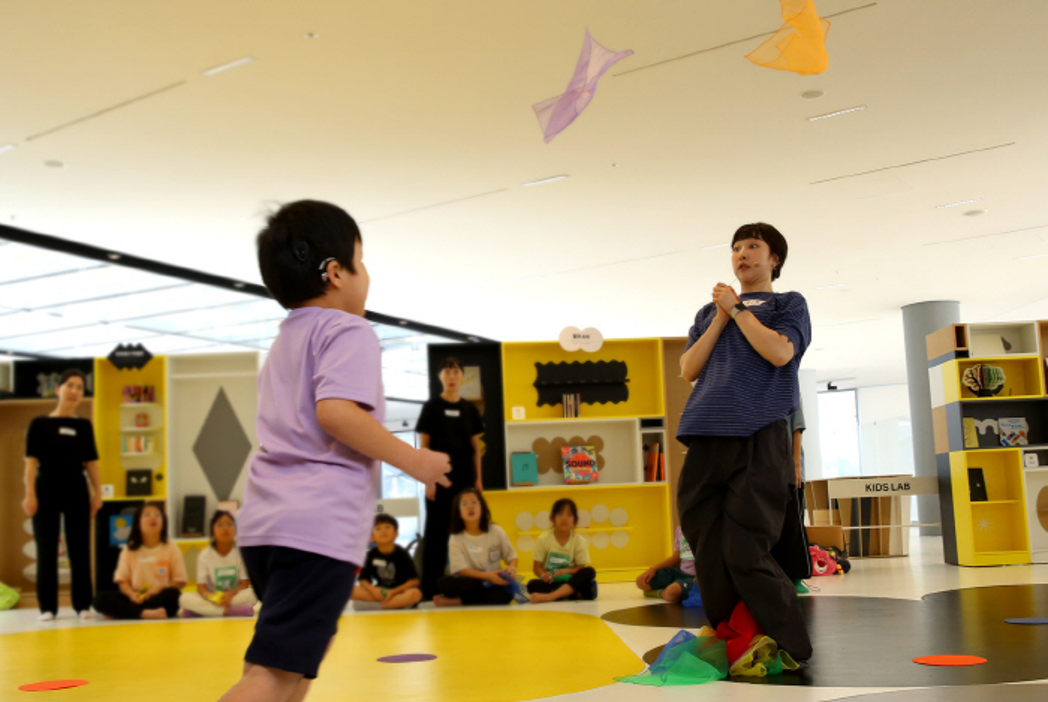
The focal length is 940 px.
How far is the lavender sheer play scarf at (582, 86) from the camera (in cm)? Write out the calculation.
Opposite edges: (628, 49), (546, 142)
Physical span ≈ 31.5 cm
Span in the image = √((628 − 546)² + (142 − 49)²) = 124 px
Depth = focal length × physical span ÷ span in the image = 940 × 31.5 ÷ 124 = 238.8 cm
